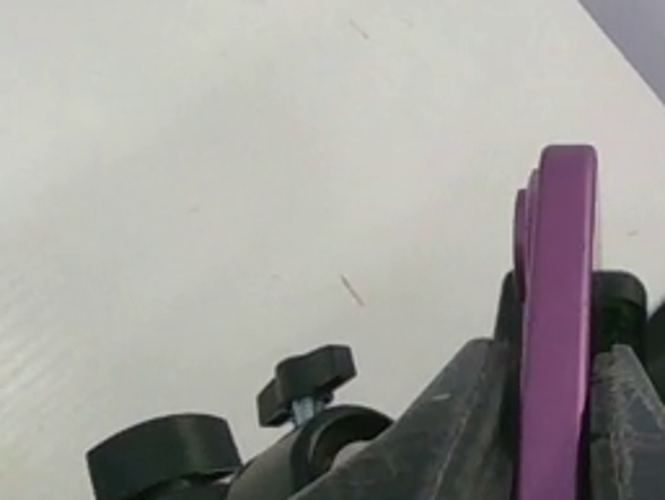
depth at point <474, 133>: 562 millimeters
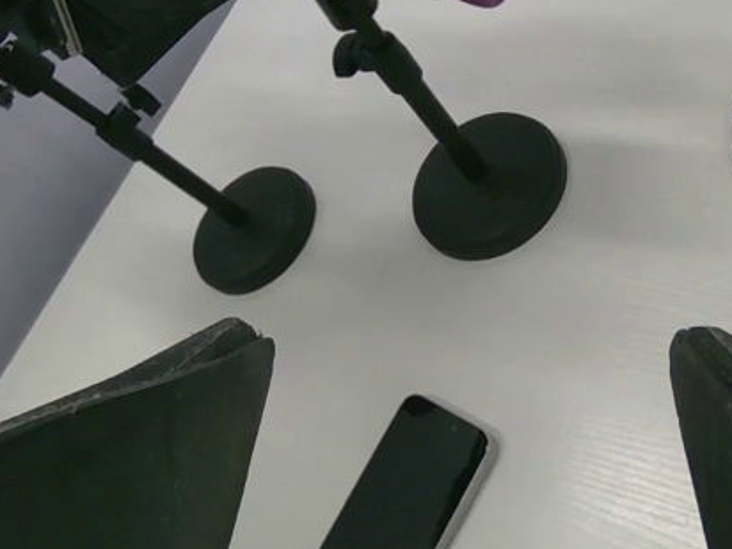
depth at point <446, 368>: 480 millimeters
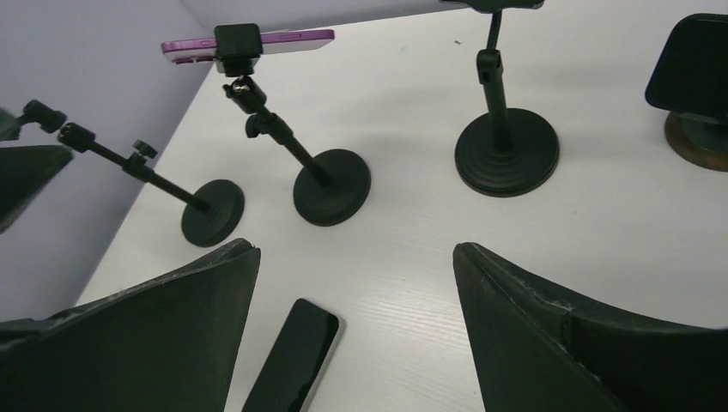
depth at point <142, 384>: 72 millimeters
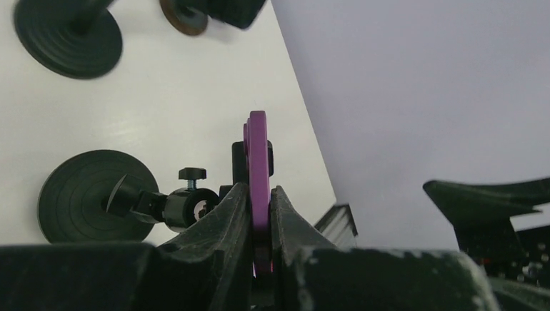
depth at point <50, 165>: 328 millimeters
